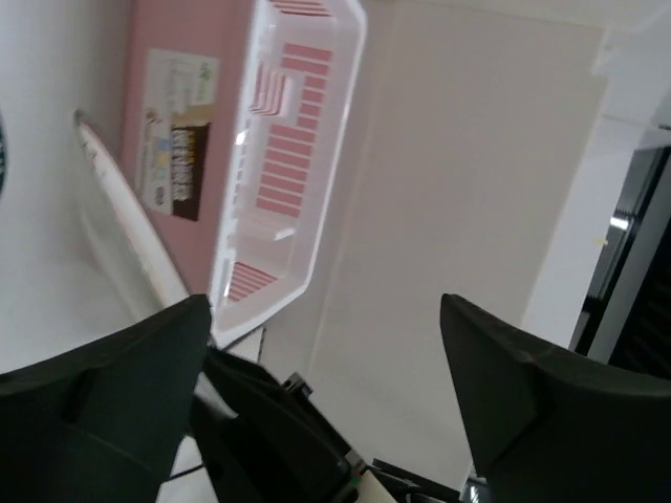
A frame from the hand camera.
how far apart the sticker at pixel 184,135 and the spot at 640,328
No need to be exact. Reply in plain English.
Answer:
Straight-line distance, the sticker at pixel 184,135 to the spot at 640,328: 392 centimetres.
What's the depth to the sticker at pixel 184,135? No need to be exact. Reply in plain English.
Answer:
From where the picture was taken, the sticker at pixel 184,135 is about 38 centimetres away.
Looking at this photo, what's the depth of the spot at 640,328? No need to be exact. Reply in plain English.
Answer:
The camera's distance to the spot at 640,328 comes out to 326 centimetres.
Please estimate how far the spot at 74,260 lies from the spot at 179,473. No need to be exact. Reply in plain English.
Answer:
Measured point to point, the spot at 74,260 and the spot at 179,473 are 51 centimetres apart.
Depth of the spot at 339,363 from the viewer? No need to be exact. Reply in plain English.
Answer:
Seen from the camera, the spot at 339,363 lies at a depth of 94 centimetres.
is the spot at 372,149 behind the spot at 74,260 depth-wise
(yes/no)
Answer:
yes
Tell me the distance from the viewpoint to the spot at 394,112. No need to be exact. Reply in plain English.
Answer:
The camera's distance to the spot at 394,112 comes out to 80 centimetres.
